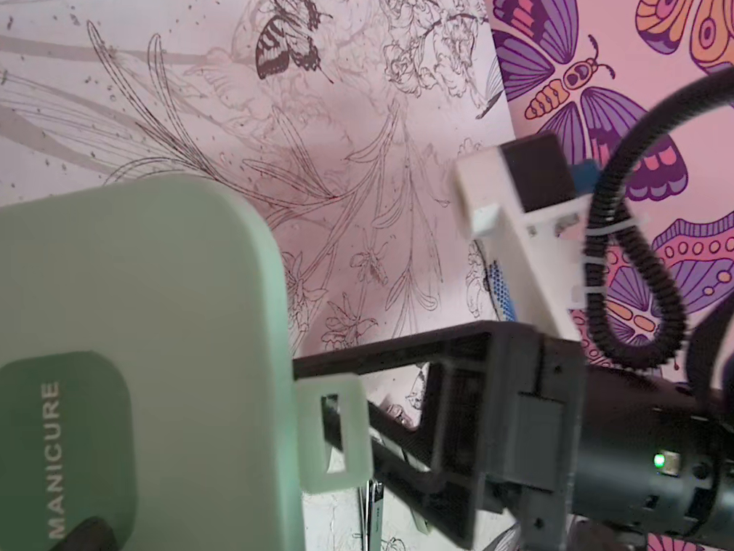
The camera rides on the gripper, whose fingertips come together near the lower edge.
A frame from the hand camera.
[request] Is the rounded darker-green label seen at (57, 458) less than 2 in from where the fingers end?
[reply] no
